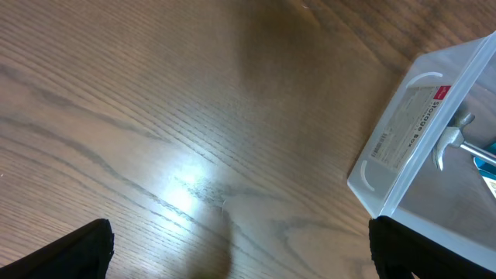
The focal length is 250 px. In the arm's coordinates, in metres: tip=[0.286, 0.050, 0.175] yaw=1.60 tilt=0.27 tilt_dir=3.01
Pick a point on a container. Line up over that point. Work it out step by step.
Container: pixel (439, 201)
Going straight down, the gripper lands at: (241, 139)
Offset right in the image ≈ 0.240 m
Offset up in the image ≈ -0.076 m
Image right, in the arm's axes = (cos(yaw), sin(yaw)) = (cos(1.60), sin(1.60)) = (-0.029, 1.000)
Image up, in the arm's axes = (-sin(yaw), cos(yaw)) = (-1.000, -0.029)
Move = offset right · image right + offset up · image up = 0.240 · (-0.029, 1.000) + (-0.076) · (-1.000, -0.029) = (0.069, 0.242) m
Target = tip + move = (0.286, 0.050) + (0.069, 0.242) = (0.355, 0.292) m
Distance to move = √(0.069² + 0.242²) = 0.252 m
Lined up before the move (within 0.02 m)? 0.252 ≥ 0.02, so no
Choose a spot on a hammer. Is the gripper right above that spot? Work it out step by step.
Hammer: pixel (452, 139)
Going straight down, the gripper lands at: (241, 139)
Offset right in the image ≈ 0.230 m
Offset up in the image ≈ 0.004 m
Image right, in the arm's axes = (cos(yaw), sin(yaw)) = (cos(1.60), sin(1.60)) = (-0.029, 1.000)
Image up, in the arm's axes = (-sin(yaw), cos(yaw)) = (-1.000, -0.029)
Move = offset right · image right + offset up · image up = 0.230 · (-0.029, 1.000) + 0.004 · (-1.000, -0.029) = (-0.011, 0.230) m
Target = tip + move = (0.286, 0.050) + (-0.011, 0.230) = (0.275, 0.280) m
Distance to move = √((-0.011)² + 0.230²) = 0.230 m
Lined up (within 0.02 m)? 0.230 ≥ 0.02, so no
